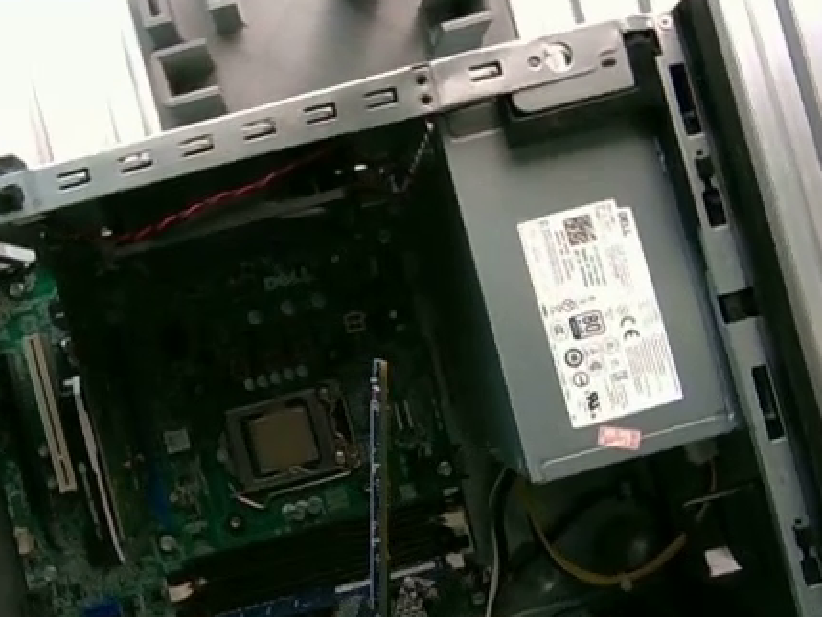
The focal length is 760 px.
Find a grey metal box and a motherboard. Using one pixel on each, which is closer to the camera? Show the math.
Grey metal box: pixel (524, 363), depth ≈ 27.6 cm
Motherboard: pixel (175, 391), depth ≈ 41.6 cm
Depths: 27.6 < 41.6
Answer: grey metal box
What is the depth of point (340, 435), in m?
0.413
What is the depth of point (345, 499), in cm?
41.6
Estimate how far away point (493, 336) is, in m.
0.276
